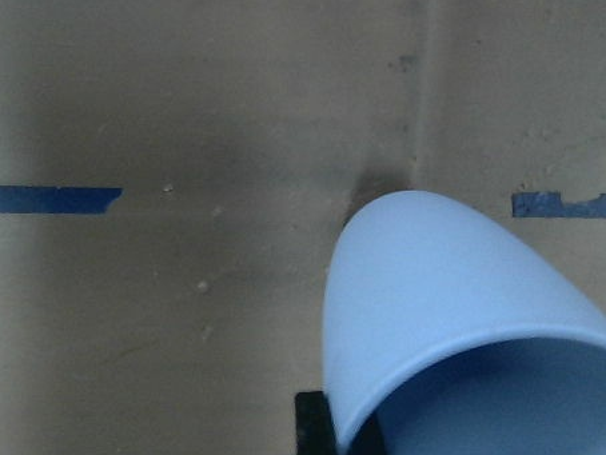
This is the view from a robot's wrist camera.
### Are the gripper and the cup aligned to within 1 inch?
No

